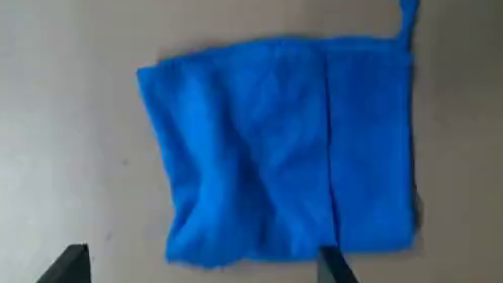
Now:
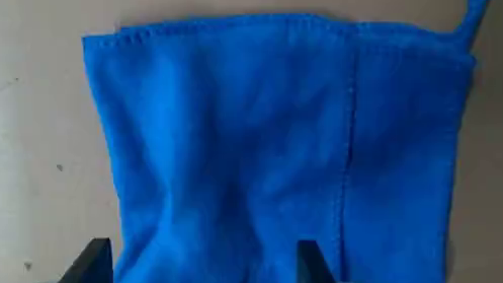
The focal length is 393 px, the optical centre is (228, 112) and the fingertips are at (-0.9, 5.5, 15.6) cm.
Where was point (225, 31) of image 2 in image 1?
[232, 56]
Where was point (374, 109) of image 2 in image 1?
[343, 100]
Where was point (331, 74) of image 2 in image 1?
[308, 78]
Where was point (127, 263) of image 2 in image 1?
[178, 225]
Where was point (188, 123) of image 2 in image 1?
[214, 123]
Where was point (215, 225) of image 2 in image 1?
[239, 193]
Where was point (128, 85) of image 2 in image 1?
[170, 100]
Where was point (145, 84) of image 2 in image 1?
[181, 98]
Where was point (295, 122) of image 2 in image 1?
[287, 115]
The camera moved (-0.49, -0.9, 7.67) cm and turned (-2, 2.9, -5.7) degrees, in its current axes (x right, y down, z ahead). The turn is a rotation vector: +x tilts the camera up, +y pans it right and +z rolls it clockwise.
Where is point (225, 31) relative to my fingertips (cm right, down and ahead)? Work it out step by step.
Match in image 1: (232, 56)
Lens distortion: small
Corrected for the turn = (232, 56) rotated by (2, -2.9, 5.7) degrees = (218, 42)
Disparity in y = 42 - 31 = 11 px
Pixels from centre = 42 - 112 = -70 px
Depth = (focal length · move down - pixels from centre · move ahead) / disparity = (393 · (-0.9) - (-70) · 7.67) / 11 = (-353.7 - (-536.9)) / 11 = 183.2 / 11 = 16.7 cm
Right of the camera = (x - centre x) · depth / focal length = (225 - 228) · 16.7 / 393 = -0.1 cm
Down from the camera = (y - centre y) · depth / focal length = (31 - 112) · 16.7 / 393 = -3.4 cm
Offset = (right, down, depth) - fingertips = (-0.1, -3.4, 16.7) - (-0.9, 5.5, 15.6) = (0.8, -8.9, 1.1) cm
Between the fingers? no
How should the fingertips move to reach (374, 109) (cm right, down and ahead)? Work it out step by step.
Match in image 1: (343, 100)
Lens distortion: small
Corrected for the turn = (343, 100) rotated by (2, -2.9, 5.7) degrees = (323, 97)
Disparity in x = 323 - 374 = -51 px
Pixels from centre = 323 - 228 = 95 px
Depth = (focal length · move right - pixels from centre · move ahead) / disparity = (393 · (-0.49) - 95 · 7.67) / (-51) = (-192.57 - 728.65) / (-51) = -921.22 / (-51) = 18.1 cm
Right of the camera = (x - centre x) · depth / focal length = (374 - 228) · 18.1 / 393 = 6.7 cm
Down from the camera = (y - centre y) · depth / focal length = (109 - 112) · 18.1 / 393 = -0.1 cm
Offset = (right, down, depth) - fingertips = (6.7, -0.1, 18.1) - (-0.9, 5.5, 15.6) = (7.6, -5.6, 2.5) cm
Between the fingers? no
